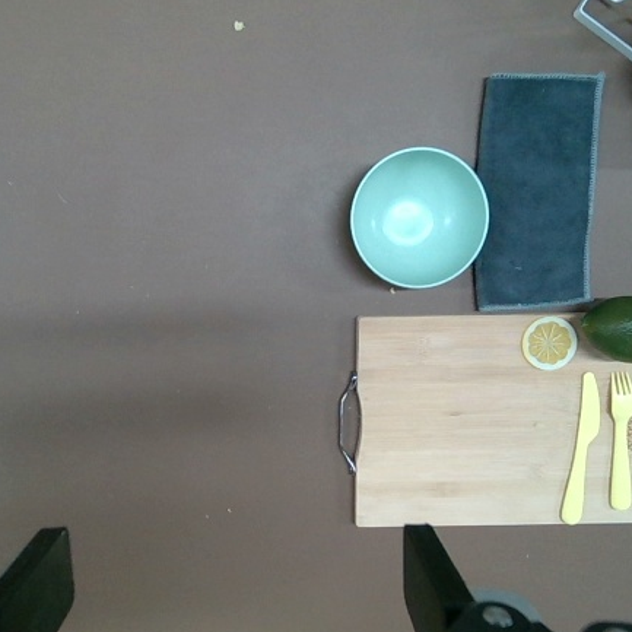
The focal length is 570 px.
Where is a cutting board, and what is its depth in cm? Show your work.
Location: (469, 429)
Opposite edges: (507, 316), (507, 524)
Span in the image = 524 − 316 = 208 px
Real span ≈ 23.6 cm
Distance = focal length × real span ÷ span in the image = 570 × 23.6 ÷ 208 = 64.7 cm
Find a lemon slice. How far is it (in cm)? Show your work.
Location: (550, 340)
Opposite edges: (523, 343), (577, 343)
Span in the image = 577 − 523 = 54 px
Real span ≈ 5.8 cm
Distance = focal length × real span ÷ span in the image = 570 × 5.8 ÷ 54 = 61.2 cm
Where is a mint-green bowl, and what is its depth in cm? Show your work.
Location: (421, 213)
Opposite edges: (419, 148), (419, 288)
Span in the image = 288 − 148 = 140 px
Real span ≈ 13.4 cm
Distance = focal length × real span ÷ span in the image = 570 × 13.4 ÷ 140 = 54.6 cm
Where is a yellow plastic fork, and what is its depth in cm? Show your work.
Location: (621, 386)
Opposite edges: (623, 372), (623, 508)
Span in the image = 508 − 372 = 136 px
Real span ≈ 15.5 cm
Distance = focal length × real span ÷ span in the image = 570 × 15.5 ÷ 136 = 65.0 cm
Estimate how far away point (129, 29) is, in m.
0.563
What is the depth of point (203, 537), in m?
0.643
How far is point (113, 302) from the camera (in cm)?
60.2
